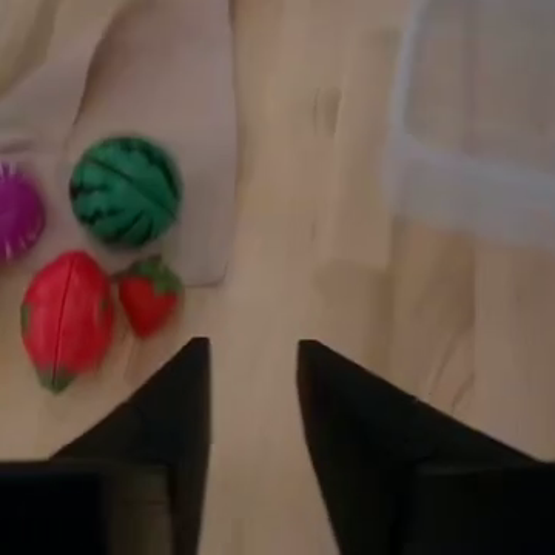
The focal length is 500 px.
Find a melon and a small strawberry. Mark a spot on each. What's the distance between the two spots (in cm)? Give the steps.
Melon: pixel (125, 188), depth ≈ 25.0 cm
Small strawberry: pixel (148, 296), depth ≈ 26.2 cm
Difference in the image plane ≈ 5.5 cm
Depth difference = 26.2 - 25.0 = 1.2 cm
Distance = √(difference in the image plane² + depth difference²) = √(5.5² + 1.2²) = 5.6 cm
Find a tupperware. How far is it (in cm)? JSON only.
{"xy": [548, 139], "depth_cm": 32.5}
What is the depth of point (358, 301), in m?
0.288
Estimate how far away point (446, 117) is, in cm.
33.2
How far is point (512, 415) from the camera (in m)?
0.265
